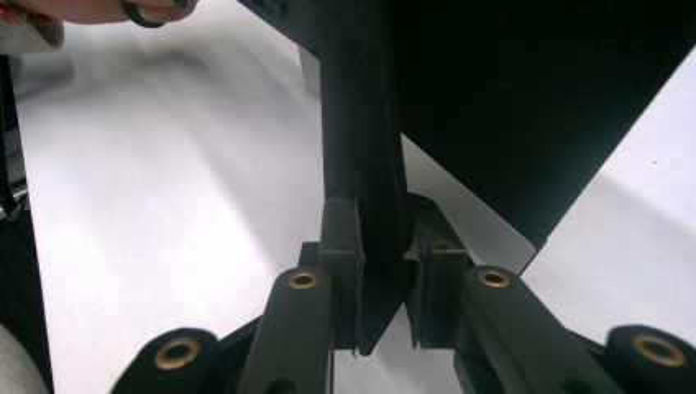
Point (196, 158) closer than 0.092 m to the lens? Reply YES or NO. NO
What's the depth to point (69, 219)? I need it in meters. Its depth is about 0.172 m.
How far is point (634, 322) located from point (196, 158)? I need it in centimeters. Straight line: 20.2 cm.
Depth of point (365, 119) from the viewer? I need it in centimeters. It's about 8.9 cm away.
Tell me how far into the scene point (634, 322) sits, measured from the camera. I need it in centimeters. 12.4 cm or so.
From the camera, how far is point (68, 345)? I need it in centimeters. Its depth is about 13.7 cm.
